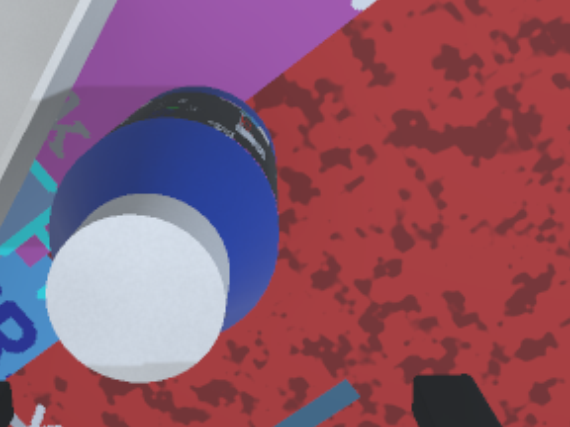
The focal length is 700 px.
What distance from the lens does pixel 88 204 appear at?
0.420 feet

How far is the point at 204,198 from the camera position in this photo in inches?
5.05

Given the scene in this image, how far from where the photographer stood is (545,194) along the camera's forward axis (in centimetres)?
21.7

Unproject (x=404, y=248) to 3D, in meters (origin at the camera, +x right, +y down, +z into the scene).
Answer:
(0.037, 0.011, 0.221)

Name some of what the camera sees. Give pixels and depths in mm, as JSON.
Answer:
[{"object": "bottle", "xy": [163, 234], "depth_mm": 112}]

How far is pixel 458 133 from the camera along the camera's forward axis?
0.211 m

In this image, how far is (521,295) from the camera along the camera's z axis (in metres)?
0.226

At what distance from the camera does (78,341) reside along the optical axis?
4.62 inches

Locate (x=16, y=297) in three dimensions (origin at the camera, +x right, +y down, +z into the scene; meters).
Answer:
(-0.087, 0.027, 0.224)

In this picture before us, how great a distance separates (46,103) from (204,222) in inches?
3.35

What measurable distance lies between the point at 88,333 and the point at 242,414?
130 mm

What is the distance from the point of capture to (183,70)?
0.203m

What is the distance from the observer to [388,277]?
8.81 inches
